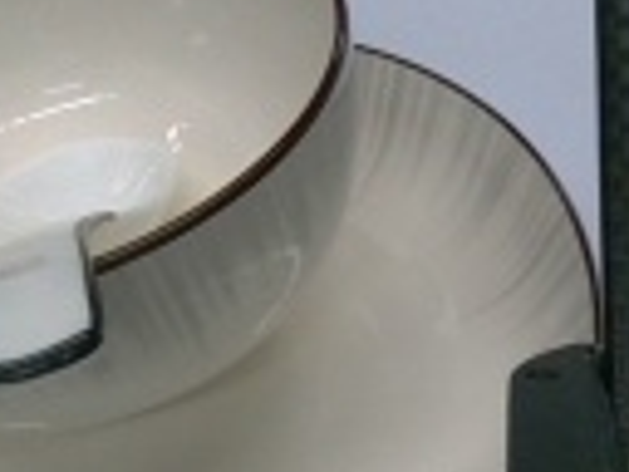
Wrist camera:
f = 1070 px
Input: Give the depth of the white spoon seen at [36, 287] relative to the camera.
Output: 13.9 cm
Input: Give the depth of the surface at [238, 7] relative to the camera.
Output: 22.6 cm
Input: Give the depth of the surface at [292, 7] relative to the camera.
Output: 21.4 cm
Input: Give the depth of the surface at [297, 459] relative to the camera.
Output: 21.0 cm
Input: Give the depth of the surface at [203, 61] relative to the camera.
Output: 23.6 cm
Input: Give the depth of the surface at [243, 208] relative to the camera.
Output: 16.8 cm
